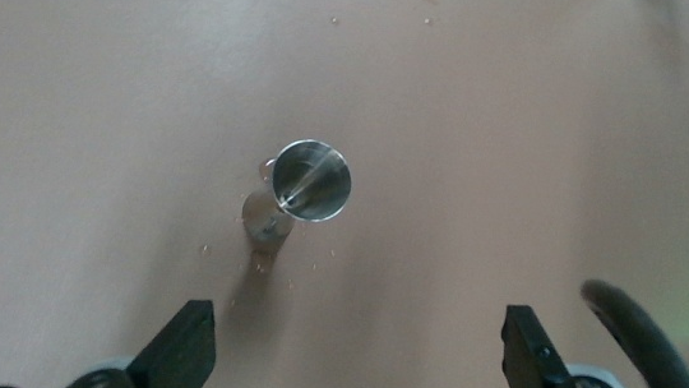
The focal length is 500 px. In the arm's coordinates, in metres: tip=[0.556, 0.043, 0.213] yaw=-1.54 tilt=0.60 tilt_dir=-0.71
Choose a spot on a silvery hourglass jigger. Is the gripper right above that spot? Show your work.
Silvery hourglass jigger: pixel (308, 188)
Going straight down, the gripper lands at: (250, 323)
Gap right in the picture ~ 0.011 m
Gap up in the picture ~ 0.077 m
Picture right, in the arm's axes = (cos(yaw), sin(yaw)) = (cos(-1.54), sin(-1.54)) = (0.031, -1.000)
Picture up, in the arm's axes = (-sin(yaw), cos(yaw)) = (1.000, 0.031)
Move = gap right * picture right + gap up * picture up = 0.011 * (0.031, -1.000) + 0.077 * (1.000, 0.031) = (0.077, -0.009) m
Target = tip + move = (0.556, 0.043) + (0.077, -0.009) = (0.633, 0.034) m
Distance to move = sqrt(0.077**2 + (-0.009)**2) = 0.078 m
Lined up (within 0.02 m)? 0.078 >= 0.02, so no
